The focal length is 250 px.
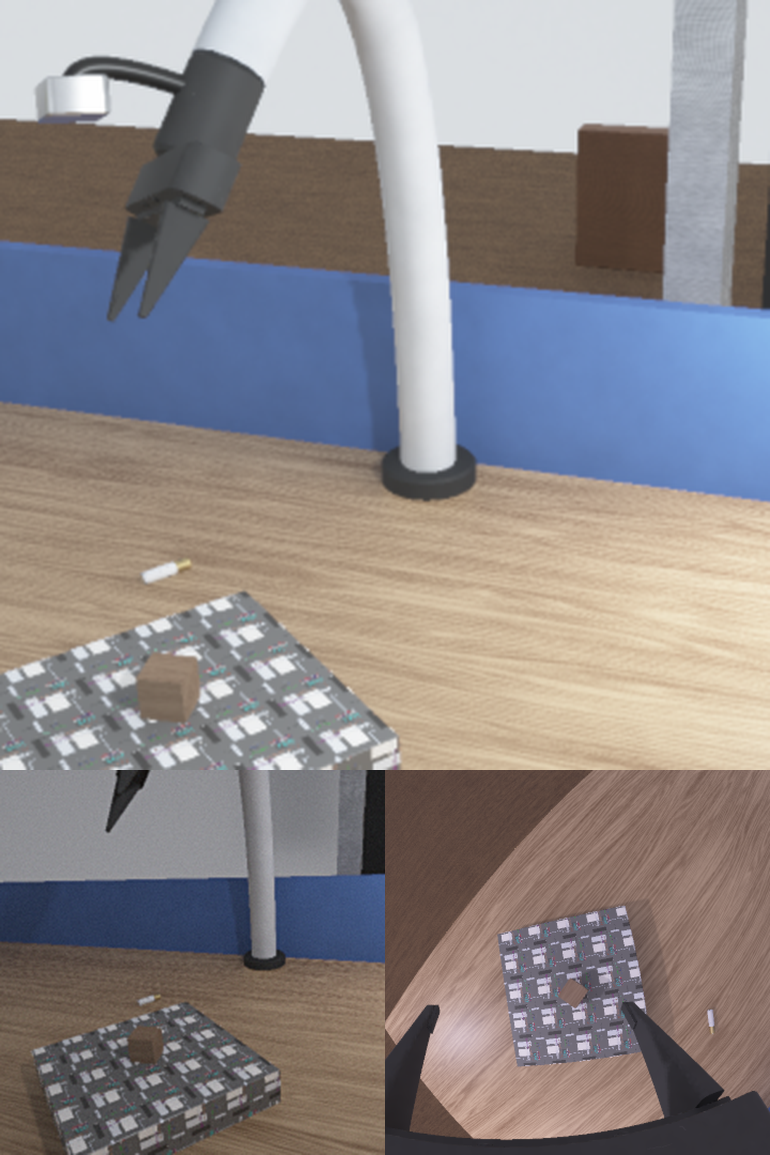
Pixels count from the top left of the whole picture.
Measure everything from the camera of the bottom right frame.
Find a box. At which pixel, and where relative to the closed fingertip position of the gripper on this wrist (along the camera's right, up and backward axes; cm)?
(583,959), offset (3.1, 2.7, -28.6)

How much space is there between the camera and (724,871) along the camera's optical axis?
0.437 metres

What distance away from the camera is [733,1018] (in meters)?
0.412

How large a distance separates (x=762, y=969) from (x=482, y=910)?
0.578m

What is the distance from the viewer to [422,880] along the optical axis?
4.745 feet

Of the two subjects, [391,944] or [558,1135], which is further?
[391,944]

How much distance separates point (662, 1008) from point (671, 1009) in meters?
0.016

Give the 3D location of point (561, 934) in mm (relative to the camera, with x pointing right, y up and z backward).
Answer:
(-27, 46, -412)

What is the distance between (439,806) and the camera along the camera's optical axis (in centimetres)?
150.6

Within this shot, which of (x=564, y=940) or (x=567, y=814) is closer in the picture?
(x=564, y=940)

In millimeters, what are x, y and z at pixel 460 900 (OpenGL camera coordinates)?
(-707, 385, -1394)

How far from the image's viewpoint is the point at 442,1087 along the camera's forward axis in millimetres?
454

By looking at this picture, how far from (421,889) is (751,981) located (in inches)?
71.75

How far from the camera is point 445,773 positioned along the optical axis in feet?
5.078

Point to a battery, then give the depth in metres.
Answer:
[711, 1020], 0.407 metres

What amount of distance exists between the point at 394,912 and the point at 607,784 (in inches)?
67.27

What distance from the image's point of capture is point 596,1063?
43.1 cm

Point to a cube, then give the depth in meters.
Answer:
(573, 992), 0.369 meters

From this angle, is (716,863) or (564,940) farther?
(716,863)

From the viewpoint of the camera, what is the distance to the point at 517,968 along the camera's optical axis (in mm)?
414
